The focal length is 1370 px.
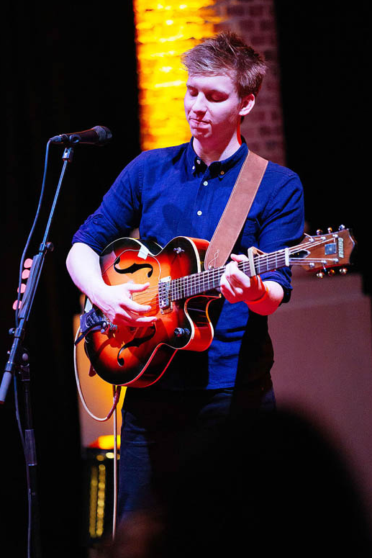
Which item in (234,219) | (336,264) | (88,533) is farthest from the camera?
(88,533)

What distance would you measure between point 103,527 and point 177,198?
8.98ft

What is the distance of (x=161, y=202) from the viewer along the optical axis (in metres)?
5.12

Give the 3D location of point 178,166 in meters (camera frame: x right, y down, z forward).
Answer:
(-0.03, -0.43, 5.22)

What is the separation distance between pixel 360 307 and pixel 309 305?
0.46 meters

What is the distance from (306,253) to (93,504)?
349 centimetres

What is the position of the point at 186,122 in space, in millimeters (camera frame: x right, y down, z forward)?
(0, -986, 8632)

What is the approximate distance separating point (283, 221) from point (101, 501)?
3027 mm

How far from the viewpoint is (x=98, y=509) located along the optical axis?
23.8ft

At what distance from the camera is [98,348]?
5.33 metres

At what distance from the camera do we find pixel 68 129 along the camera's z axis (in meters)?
7.73

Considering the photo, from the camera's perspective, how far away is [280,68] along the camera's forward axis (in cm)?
979

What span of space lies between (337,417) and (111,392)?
1.59 metres

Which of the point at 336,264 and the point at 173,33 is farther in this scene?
the point at 173,33

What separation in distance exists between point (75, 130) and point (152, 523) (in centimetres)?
627

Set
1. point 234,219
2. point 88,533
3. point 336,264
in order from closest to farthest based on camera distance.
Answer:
point 336,264 → point 234,219 → point 88,533

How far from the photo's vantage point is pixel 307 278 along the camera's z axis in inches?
333

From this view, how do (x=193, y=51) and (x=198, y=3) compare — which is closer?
(x=193, y=51)

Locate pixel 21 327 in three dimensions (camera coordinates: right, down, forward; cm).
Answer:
(-58, 17, 477)

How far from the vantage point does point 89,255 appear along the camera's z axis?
540 cm

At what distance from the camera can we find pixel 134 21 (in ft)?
26.7

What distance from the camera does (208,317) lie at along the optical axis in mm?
4727

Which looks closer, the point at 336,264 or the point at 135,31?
the point at 336,264
